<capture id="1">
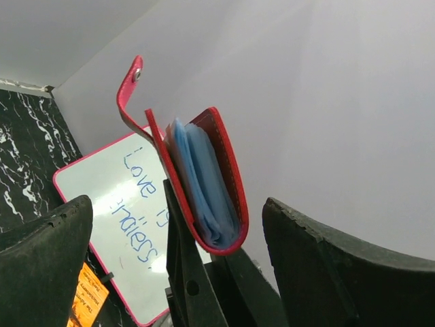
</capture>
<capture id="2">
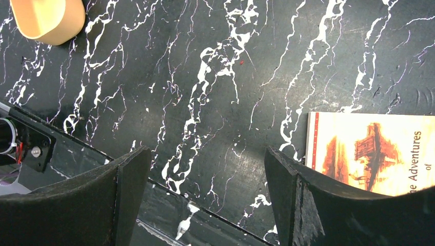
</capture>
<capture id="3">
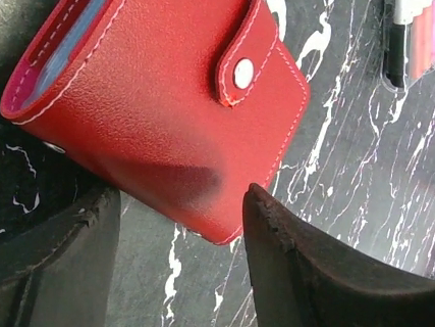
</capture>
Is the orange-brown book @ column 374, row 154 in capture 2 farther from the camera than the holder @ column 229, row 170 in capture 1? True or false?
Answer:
True
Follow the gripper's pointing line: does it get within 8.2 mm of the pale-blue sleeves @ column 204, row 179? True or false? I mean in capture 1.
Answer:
False
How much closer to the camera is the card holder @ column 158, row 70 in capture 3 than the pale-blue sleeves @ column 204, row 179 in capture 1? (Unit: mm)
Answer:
21 mm
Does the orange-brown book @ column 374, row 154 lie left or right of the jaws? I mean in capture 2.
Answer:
Right
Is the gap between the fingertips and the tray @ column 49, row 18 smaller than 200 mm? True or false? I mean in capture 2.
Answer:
False
